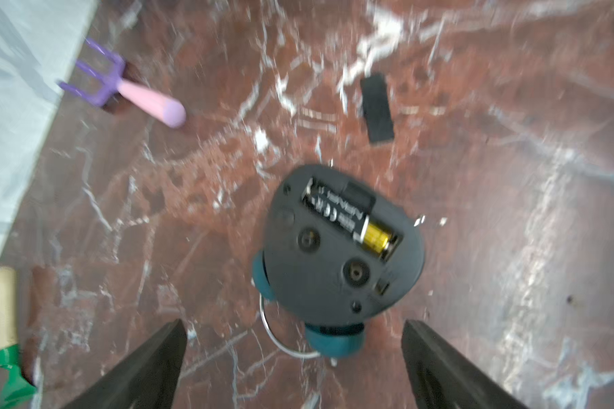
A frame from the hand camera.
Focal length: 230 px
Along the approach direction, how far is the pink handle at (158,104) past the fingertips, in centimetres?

19.1

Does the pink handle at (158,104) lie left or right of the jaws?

left

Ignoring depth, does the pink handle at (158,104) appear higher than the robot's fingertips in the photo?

yes

